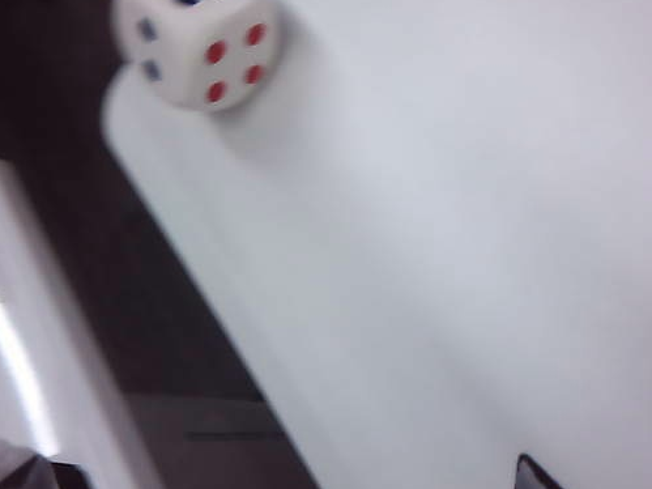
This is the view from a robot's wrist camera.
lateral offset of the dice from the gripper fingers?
Left: 83 mm.

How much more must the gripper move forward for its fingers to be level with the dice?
316 mm.

